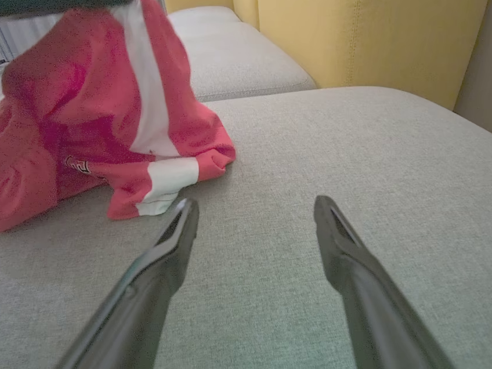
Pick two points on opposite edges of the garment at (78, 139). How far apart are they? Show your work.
Real span ≈ 13.3 cm
Endpoints: (23, 53), (129, 218)
Span in the image = √((129 - 23)² + (218 - 53)²) = 196 px
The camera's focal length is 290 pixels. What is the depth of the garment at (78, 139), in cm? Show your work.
Depth = focal length · real span / span in the image = 290 · 13.3 / 196 = 19.7 cm
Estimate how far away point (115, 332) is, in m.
0.061
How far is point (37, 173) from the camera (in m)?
0.210
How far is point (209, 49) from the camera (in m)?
0.850
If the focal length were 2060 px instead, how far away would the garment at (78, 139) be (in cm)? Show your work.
Depth = focal length · real span / span in the image = 2060 · 13.3 / 196 = 139.8 cm
